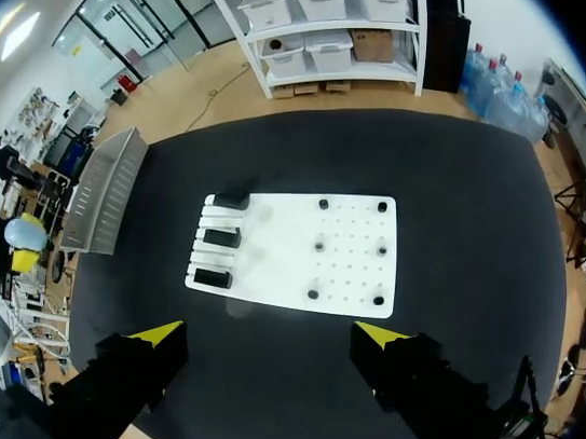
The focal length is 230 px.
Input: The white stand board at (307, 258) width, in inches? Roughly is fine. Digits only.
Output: 6
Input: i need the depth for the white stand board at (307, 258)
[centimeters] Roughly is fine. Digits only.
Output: 29
